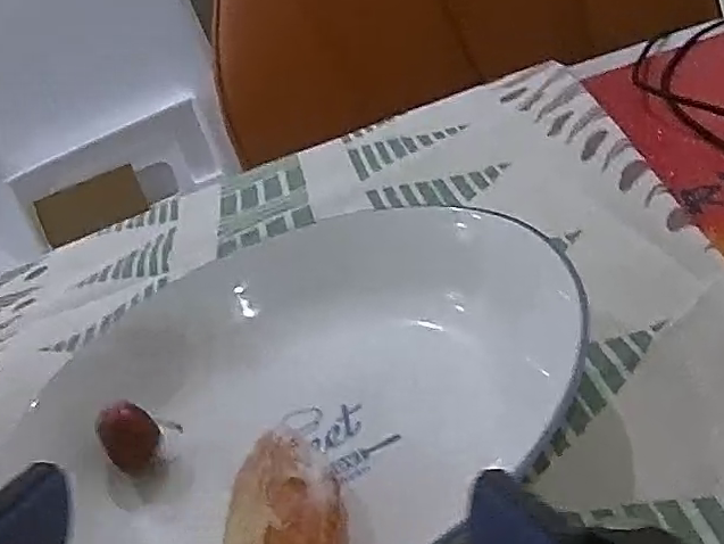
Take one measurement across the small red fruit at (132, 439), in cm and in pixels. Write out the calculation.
Actual size ≈ 2.7 cm
Edge pixels: (114, 404), (147, 469)
Size in the image = √((147 − 114)² + (469 − 404)²) = 73 px
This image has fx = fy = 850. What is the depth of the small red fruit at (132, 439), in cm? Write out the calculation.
Distance from the camera = focal length × actual size / size in the image = 850 × 2.7 / 73 = 31.4 cm
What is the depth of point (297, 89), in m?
0.730
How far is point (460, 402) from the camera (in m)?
0.271
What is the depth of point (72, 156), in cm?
179.4
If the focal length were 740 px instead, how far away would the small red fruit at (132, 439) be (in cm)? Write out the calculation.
Distance from the camera = focal length × actual size / size in the image = 740 × 2.7 / 73 = 27.4 cm
